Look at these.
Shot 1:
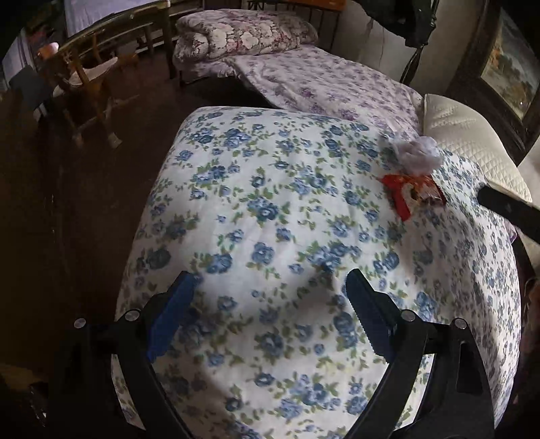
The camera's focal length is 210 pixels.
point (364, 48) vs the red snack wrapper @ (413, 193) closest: red snack wrapper @ (413, 193)
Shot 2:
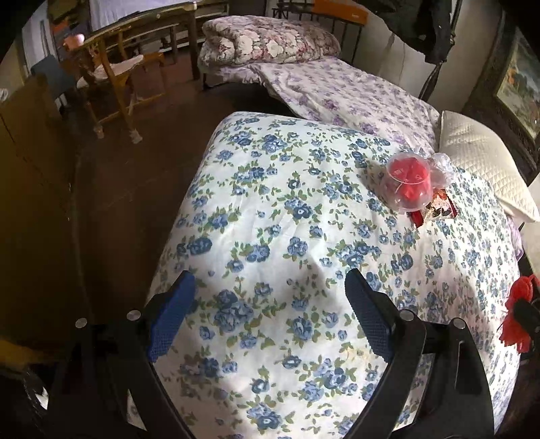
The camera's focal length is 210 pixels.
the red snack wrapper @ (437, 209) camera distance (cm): 15
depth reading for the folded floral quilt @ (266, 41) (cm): 75
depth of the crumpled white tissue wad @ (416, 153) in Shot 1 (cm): 16
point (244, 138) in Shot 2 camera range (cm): 20
